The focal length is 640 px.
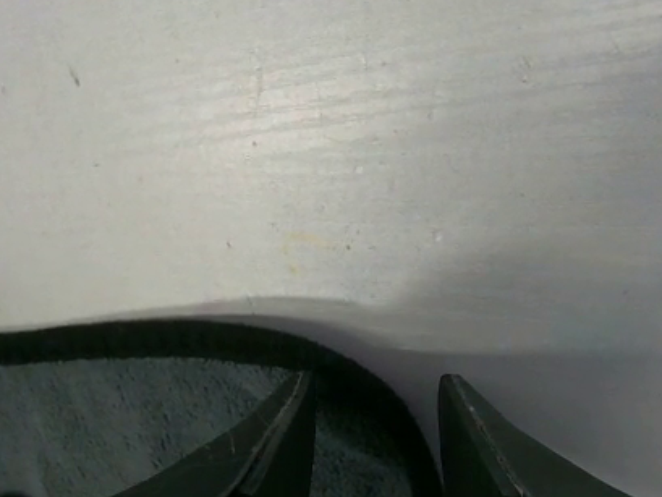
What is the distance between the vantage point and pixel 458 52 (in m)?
0.132

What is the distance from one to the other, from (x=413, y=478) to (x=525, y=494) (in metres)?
0.084

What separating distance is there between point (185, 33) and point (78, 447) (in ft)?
0.466

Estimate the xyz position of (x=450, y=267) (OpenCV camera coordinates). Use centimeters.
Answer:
(2.7, 0.4, 14.1)

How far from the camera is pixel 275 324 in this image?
16.8cm

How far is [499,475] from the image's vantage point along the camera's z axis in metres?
0.084

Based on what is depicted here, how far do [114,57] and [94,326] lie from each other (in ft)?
0.262

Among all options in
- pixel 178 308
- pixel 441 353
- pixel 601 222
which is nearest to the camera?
pixel 601 222

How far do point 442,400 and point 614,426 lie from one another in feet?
0.123

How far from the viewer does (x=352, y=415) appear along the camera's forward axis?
16.1 centimetres

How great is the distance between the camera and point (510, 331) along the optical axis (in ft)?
0.449

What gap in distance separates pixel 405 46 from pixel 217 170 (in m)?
0.058

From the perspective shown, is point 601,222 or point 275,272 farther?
point 275,272

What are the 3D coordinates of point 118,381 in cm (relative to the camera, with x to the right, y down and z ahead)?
(-6.6, 4.2, 20.2)

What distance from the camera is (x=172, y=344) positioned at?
0.187 meters

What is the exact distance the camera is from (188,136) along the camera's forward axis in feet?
0.556

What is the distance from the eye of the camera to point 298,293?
162 millimetres

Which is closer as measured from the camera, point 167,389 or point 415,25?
point 415,25

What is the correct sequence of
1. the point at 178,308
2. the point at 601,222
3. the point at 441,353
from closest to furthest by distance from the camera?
1. the point at 601,222
2. the point at 441,353
3. the point at 178,308

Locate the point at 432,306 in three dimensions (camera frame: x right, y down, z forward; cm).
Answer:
(2.4, 1.3, 14.5)

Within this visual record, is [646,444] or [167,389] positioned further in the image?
[167,389]

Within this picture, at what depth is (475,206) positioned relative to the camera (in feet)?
0.446

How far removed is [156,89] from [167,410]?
0.093 meters
